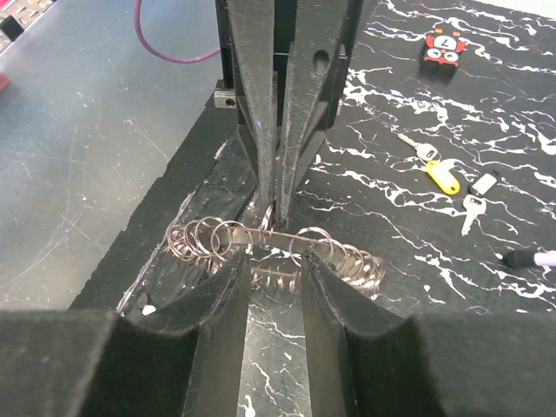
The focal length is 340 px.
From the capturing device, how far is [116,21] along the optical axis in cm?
57.5

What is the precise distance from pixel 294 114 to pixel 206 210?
0.285m

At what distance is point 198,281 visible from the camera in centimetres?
38.6

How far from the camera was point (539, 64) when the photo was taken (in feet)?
1.566

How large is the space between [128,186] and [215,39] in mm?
278

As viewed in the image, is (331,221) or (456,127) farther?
(456,127)

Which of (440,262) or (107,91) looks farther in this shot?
(107,91)

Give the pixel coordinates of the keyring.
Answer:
(261, 235)

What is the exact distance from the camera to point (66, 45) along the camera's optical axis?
22.01 inches

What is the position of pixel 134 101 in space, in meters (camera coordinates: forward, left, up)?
(0.497, 0.212, 0.163)

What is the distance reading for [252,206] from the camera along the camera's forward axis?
1.393 feet

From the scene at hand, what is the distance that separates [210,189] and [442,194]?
0.929 feet

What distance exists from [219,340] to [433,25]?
0.604 meters

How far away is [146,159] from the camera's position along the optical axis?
45.4 centimetres

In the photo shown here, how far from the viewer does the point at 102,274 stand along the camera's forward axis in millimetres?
391

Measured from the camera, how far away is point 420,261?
37.5cm

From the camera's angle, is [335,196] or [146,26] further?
[146,26]

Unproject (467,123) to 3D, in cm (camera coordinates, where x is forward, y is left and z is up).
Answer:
(44.4, -24.9, 11.6)
